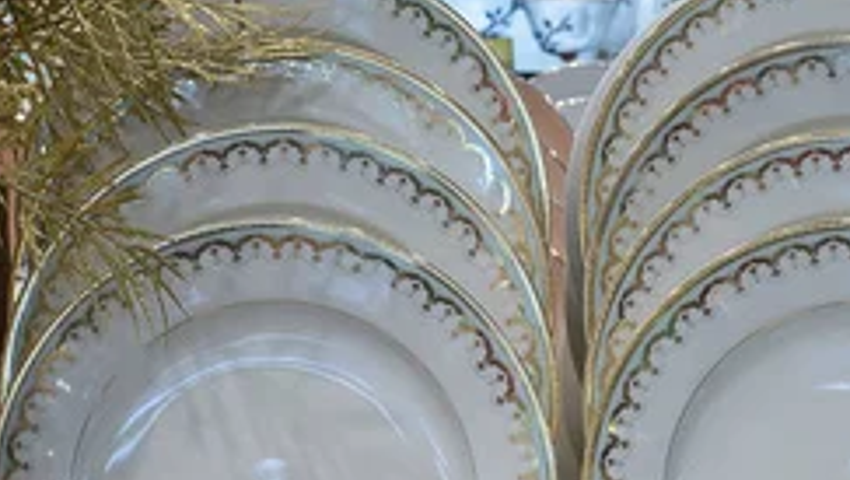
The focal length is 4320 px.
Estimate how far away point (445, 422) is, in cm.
219.9
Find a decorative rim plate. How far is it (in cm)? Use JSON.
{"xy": [285, 436], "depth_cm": 222.2}
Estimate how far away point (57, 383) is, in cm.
219.7
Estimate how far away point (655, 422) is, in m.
2.20
